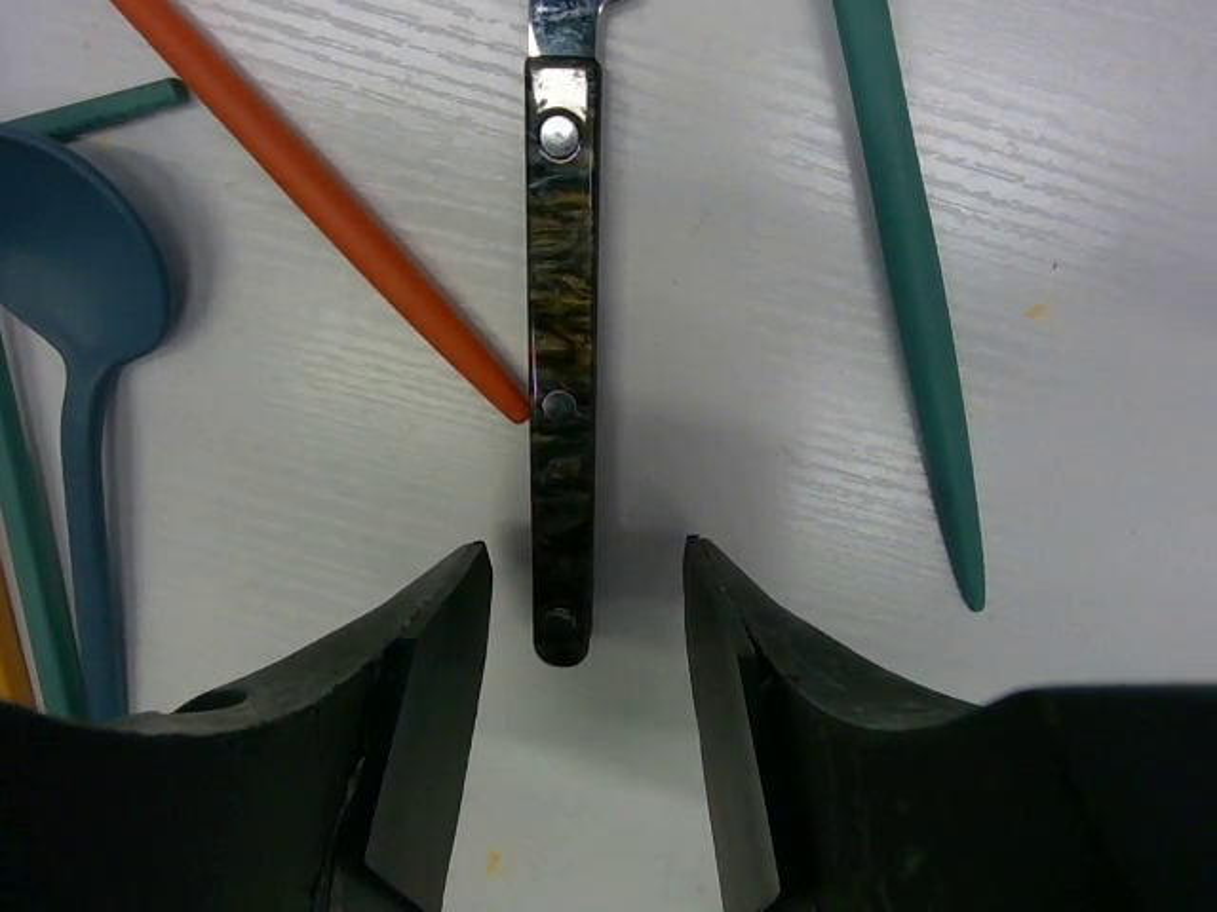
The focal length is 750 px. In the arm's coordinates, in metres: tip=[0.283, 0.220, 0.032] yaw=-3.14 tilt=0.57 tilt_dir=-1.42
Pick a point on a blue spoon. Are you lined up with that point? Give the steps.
Blue spoon: at (82, 266)
Going straight down, the gripper lands at: (586, 556)
Offset right in the image ≈ -0.090 m
Offset up in the image ≈ 0.058 m
Image right, in the arm's axes = (cos(yaw), sin(yaw)) = (cos(-3.14), sin(-3.14)) = (-1.000, -0.002)
Image up, in the arm's axes = (-sin(yaw), cos(yaw)) = (0.002, -1.000)
Move = offset right * image right + offset up * image up = -0.090 * (-1.000, -0.002) + 0.058 * (0.002, -1.000) = (0.090, -0.058) m
Goal = tip + move = (0.283, 0.220) + (0.090, -0.058) = (0.373, 0.162) m
Distance to move = sqrt(0.090^2 + (-0.058)^2) = 0.107 m
Lined up (within 0.02 m)? 0.107 >= 0.02, so no
